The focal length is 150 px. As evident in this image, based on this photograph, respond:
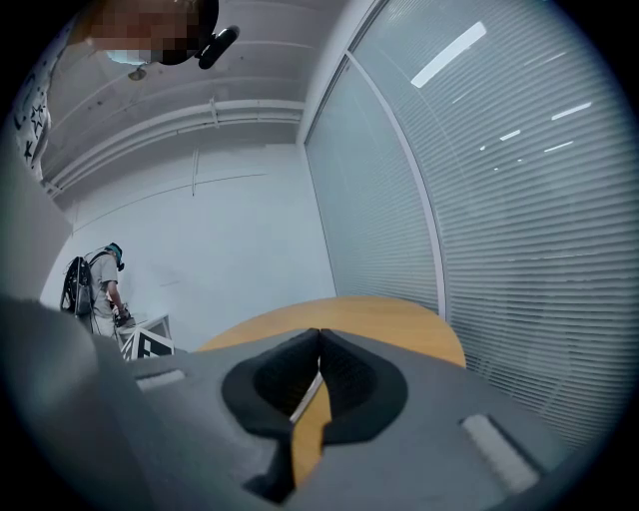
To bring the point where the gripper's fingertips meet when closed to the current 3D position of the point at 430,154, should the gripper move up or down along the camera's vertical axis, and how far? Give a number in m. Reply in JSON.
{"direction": "up", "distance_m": 0.454}

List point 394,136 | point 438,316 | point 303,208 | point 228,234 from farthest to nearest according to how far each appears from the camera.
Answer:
point 303,208
point 228,234
point 394,136
point 438,316

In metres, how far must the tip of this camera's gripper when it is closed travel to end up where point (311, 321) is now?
0.62

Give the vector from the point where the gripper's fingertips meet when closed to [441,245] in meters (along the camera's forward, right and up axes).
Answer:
(0.407, 0.494, 0.089)

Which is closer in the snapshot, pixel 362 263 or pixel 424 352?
pixel 424 352

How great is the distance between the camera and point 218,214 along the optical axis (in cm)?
147.2

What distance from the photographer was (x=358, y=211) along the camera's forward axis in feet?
3.23

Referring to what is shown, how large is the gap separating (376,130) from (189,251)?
6.450 ft

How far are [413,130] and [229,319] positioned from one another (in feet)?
6.75

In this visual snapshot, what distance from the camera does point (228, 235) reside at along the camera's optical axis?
148.1 centimetres

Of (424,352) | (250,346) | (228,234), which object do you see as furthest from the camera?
(228,234)

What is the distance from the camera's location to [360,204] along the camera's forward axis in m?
0.96

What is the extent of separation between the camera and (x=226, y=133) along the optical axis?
1599 mm

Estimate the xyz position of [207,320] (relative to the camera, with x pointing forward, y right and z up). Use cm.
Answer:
(129.7, -120.9, -71.3)

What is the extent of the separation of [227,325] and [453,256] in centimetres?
191.0

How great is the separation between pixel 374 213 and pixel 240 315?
5.196ft

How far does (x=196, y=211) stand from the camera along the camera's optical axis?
4.554 ft

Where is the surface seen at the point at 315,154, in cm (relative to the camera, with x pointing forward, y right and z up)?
(143.5, -6.6, 106.3)

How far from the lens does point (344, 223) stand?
46.33 inches

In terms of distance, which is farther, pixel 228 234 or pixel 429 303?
pixel 228 234

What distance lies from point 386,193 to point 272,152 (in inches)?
71.49

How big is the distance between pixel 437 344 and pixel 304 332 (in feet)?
1.42

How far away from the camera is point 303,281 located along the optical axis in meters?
1.66

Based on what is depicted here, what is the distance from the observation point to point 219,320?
134.1 centimetres

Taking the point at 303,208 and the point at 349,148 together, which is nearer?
the point at 349,148

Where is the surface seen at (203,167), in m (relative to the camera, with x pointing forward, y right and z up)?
(1.457, -1.490, 1.096)

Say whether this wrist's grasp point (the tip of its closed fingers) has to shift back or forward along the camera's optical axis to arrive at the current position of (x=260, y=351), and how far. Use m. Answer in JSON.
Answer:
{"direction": "back", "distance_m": 0.038}
